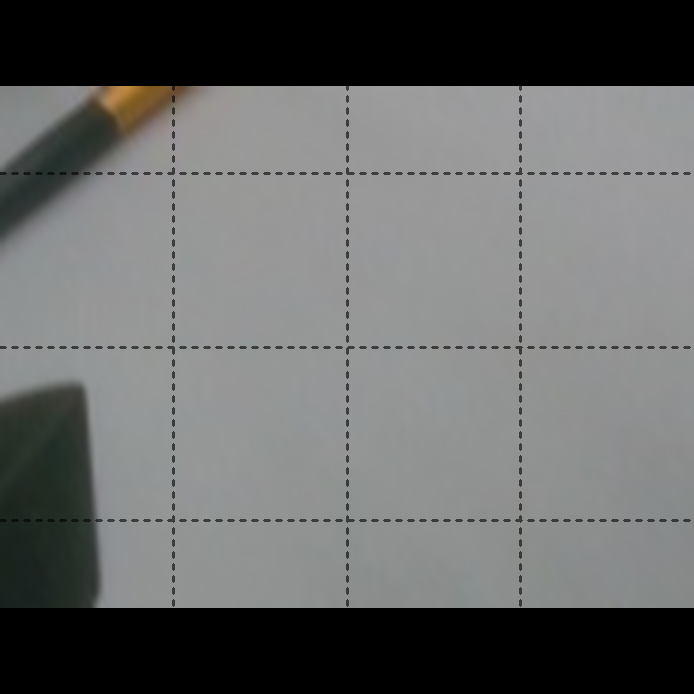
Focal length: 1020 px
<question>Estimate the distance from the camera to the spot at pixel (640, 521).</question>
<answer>19.5 cm</answer>
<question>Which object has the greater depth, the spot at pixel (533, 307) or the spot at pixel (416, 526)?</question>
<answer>the spot at pixel (533, 307)</answer>
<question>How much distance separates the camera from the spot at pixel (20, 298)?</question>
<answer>24.7 cm</answer>
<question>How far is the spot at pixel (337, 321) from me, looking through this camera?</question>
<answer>23.6 cm</answer>
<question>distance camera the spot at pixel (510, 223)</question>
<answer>25.5 cm</answer>
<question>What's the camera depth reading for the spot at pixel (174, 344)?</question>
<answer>23.4 cm</answer>
